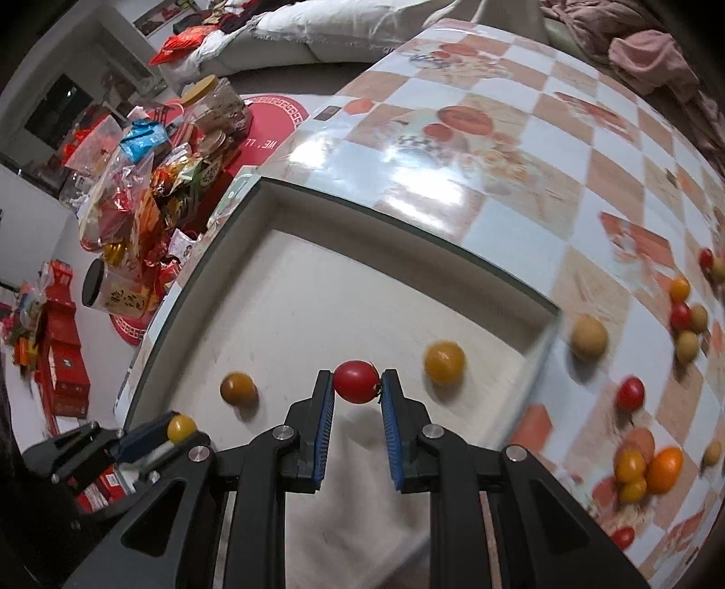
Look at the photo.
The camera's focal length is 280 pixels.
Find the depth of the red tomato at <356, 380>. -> 111 millimeters
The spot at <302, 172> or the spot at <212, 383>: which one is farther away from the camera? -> the spot at <302, 172>
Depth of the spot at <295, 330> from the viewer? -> 175 millimeters
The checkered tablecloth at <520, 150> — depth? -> 170 millimeters
